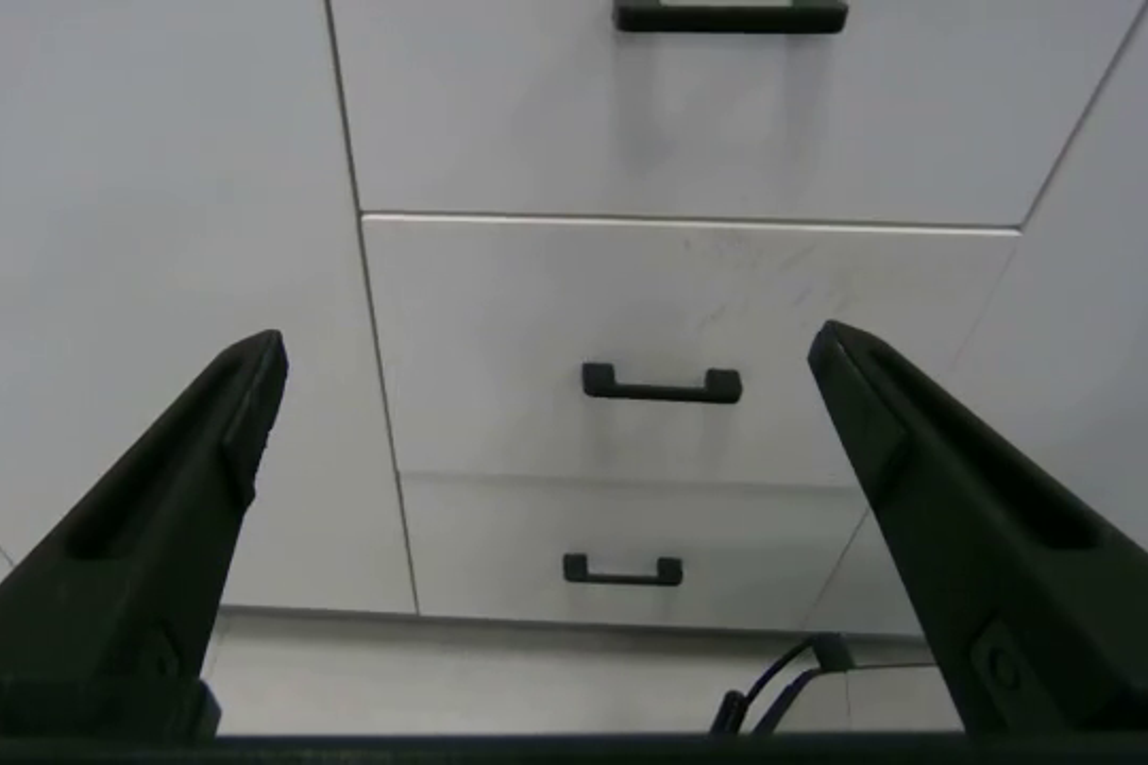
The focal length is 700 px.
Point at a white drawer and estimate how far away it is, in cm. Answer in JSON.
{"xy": [753, 540], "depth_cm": 55.3}
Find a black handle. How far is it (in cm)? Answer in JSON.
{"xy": [668, 576], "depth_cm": 57.3}
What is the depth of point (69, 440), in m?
0.512
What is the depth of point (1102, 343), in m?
0.421
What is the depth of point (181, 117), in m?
0.358
